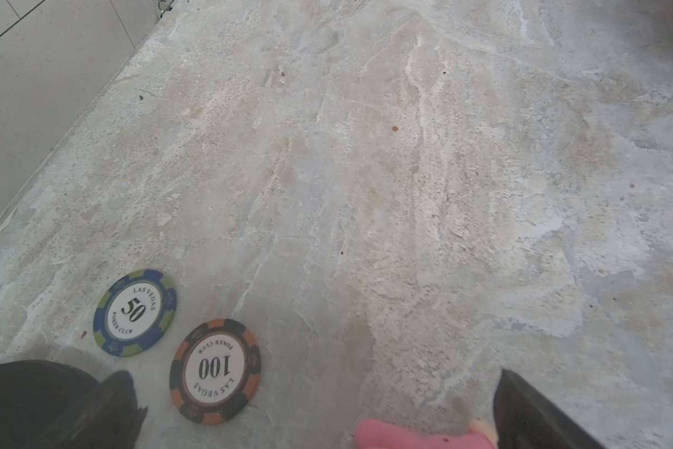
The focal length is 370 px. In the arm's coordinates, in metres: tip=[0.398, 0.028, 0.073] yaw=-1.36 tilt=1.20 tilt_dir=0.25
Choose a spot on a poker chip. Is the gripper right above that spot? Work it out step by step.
Poker chip: pixel (215, 372)
Going straight down, the gripper lands at: (332, 430)
Offset right in the picture: about -0.049 m
Offset up in the picture: about 0.021 m
Picture right, in the arm's axes = (cos(yaw), sin(yaw)) = (cos(-1.36), sin(-1.36)) = (0.209, -0.978)
Picture up, in the arm's axes = (-sin(yaw), cos(yaw)) = (0.978, 0.209)
Move = offset right * picture right + offset up * picture up = -0.049 * (0.209, -0.978) + 0.021 * (0.978, 0.209) = (0.010, 0.052) m
New position = tip + move = (0.398, 0.028) + (0.010, 0.052) = (0.408, 0.080) m
Distance to move = sqrt(0.010^2 + 0.052^2) = 0.053 m
Lined up (within 0.02 m)? 0.053 >= 0.02, so no
